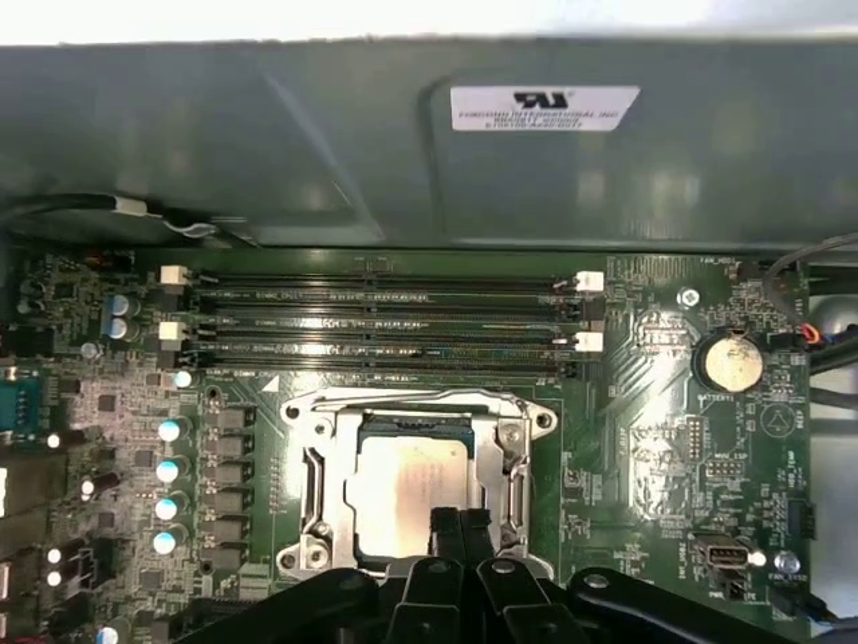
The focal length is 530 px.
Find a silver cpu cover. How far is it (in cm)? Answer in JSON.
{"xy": [392, 455], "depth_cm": 19.1}
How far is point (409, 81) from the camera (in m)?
0.083
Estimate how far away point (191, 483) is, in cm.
20.3
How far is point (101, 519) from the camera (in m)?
0.204
